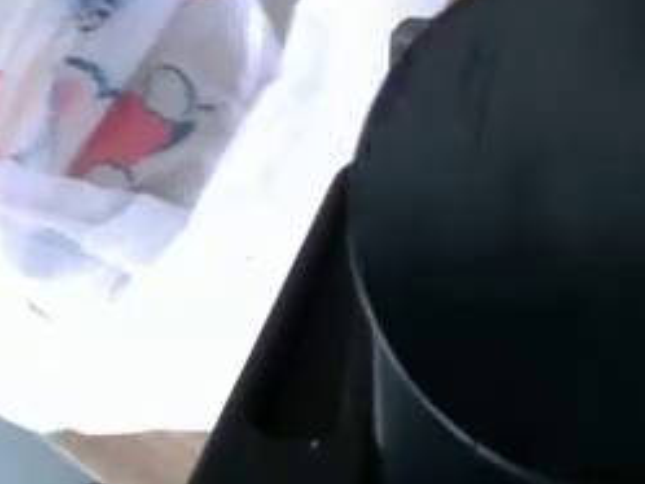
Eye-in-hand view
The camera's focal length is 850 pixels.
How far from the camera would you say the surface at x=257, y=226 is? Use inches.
10 in.
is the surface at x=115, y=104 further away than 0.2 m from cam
Yes.
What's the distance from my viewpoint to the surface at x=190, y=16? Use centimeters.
37 cm.
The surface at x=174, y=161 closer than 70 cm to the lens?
Yes.
